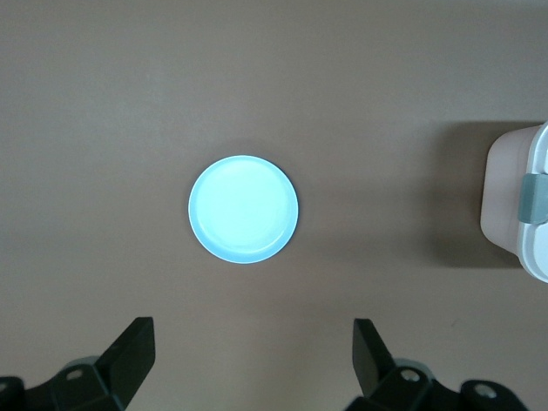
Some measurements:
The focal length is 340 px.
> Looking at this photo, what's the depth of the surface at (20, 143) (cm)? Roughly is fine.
around 58 centimetres
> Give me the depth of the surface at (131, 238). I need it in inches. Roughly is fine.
around 24 inches
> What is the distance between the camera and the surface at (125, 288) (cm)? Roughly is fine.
around 61 centimetres
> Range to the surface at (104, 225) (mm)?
around 597 millimetres
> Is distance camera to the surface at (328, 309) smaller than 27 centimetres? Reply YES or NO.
NO
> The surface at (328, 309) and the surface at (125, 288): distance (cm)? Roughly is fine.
around 38 centimetres
